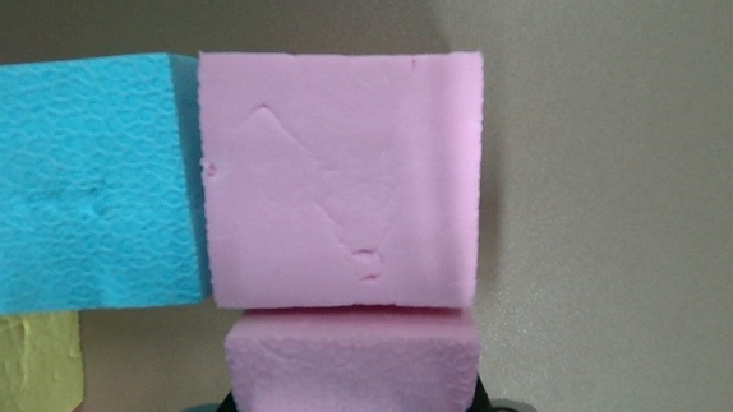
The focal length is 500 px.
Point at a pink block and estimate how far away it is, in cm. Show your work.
Location: (349, 406)
Endpoints: (235, 401), (470, 401)
Size in pixels = 470 - 235 = 235 px
True size ~ 5.7 cm
Depth = focal length * true size / size in pixels = 500 * 5.7 / 235 = 12.1 cm
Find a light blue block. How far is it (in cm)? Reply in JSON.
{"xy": [88, 183], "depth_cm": 11.3}
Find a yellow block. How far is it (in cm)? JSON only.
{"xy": [30, 373], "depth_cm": 15.9}
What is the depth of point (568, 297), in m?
0.179
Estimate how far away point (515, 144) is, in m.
0.171
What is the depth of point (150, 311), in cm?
18.4
